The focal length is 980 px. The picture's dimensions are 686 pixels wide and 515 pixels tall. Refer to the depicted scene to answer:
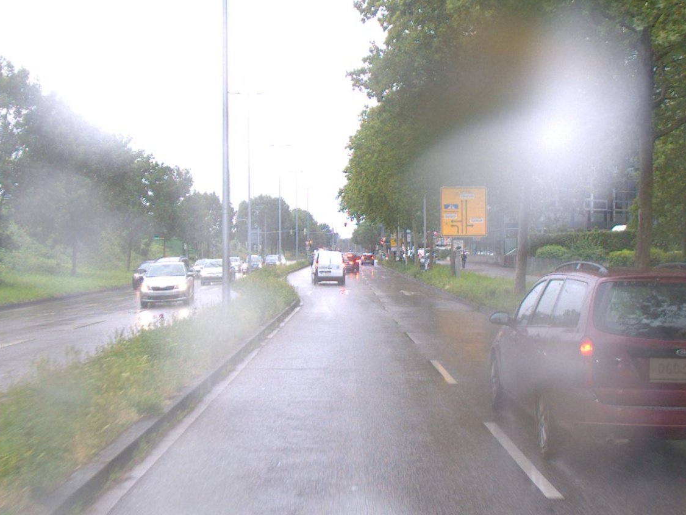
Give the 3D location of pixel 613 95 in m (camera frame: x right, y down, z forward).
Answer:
(6.03, -3.45, 21.81)

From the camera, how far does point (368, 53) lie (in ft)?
117

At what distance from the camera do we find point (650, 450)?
673 centimetres

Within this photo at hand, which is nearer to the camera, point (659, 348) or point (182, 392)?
point (659, 348)

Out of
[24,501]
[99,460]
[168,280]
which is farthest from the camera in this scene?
[168,280]

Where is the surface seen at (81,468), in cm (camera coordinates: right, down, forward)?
(-172, 132, 652)

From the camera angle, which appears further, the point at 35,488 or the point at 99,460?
the point at 99,460

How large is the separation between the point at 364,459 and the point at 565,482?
1.60m

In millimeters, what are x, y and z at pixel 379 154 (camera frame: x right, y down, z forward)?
(2347, -6308, 63093)

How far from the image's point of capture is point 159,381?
9.82 meters

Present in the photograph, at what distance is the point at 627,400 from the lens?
6518 millimetres

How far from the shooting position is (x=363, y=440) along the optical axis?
833 cm

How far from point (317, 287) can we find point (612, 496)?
49169mm

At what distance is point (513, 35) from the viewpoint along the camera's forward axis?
61.8ft

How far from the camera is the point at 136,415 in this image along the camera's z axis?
8.38 m

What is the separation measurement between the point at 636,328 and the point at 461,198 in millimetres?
48763

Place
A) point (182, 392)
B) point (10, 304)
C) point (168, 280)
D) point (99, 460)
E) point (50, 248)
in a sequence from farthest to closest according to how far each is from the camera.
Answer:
point (50, 248)
point (10, 304)
point (168, 280)
point (182, 392)
point (99, 460)

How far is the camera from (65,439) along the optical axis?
621cm

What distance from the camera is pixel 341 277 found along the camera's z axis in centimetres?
5528

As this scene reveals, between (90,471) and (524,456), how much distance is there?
3.28 meters

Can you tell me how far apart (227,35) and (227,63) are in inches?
22.1

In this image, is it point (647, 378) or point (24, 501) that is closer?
point (24, 501)

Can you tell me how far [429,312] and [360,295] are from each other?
4.03 m
